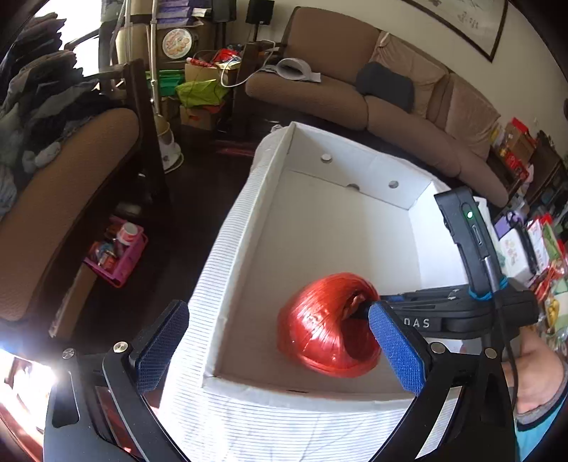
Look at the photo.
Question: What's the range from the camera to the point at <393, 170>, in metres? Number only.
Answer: 0.370

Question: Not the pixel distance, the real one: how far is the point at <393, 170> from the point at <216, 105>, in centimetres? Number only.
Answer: 107.5

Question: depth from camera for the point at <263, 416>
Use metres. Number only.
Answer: 0.186

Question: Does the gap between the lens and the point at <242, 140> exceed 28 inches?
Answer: Yes

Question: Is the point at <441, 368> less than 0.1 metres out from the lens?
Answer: Yes

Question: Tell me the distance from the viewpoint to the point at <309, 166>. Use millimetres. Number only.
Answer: 404

